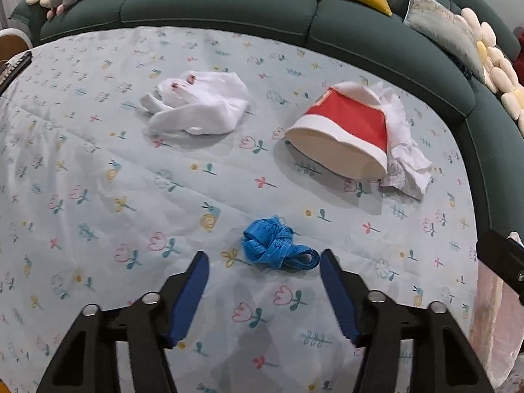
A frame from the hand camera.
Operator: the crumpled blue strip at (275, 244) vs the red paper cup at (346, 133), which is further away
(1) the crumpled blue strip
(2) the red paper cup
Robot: 2
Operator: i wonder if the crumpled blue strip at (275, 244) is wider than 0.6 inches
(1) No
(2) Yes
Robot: 2
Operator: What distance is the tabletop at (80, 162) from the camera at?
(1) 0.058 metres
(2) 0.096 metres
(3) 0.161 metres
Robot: 3
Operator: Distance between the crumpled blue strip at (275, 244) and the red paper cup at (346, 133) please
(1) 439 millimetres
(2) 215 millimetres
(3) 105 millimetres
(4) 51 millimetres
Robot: 3
